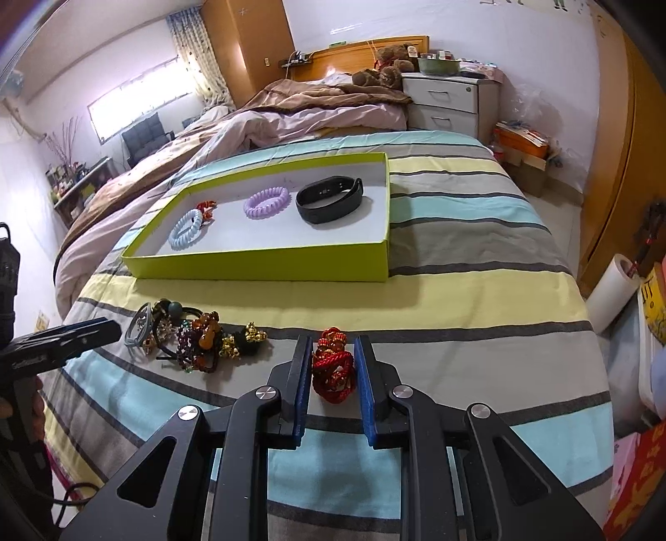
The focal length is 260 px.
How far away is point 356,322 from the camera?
0.15m

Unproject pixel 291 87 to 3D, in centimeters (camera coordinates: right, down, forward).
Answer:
(-31.4, -153.6, 160.8)

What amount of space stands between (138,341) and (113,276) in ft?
0.59

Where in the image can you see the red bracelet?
(334, 366)

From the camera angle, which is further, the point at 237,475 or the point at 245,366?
the point at 245,366

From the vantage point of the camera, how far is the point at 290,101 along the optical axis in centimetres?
97.1

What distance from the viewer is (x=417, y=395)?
7.3 cm

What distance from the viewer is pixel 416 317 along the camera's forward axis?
0.14 m

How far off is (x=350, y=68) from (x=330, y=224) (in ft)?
6.56

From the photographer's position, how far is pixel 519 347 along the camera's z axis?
11.4 centimetres

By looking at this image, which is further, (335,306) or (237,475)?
(335,306)

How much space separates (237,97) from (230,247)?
2.81 m

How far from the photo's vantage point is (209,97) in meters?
2.06

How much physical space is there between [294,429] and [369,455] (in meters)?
0.06

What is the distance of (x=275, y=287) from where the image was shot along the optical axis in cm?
18.4

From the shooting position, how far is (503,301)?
5.34 inches

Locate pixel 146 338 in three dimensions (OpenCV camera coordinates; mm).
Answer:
(-147, 47, 162)

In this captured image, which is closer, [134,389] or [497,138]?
[134,389]
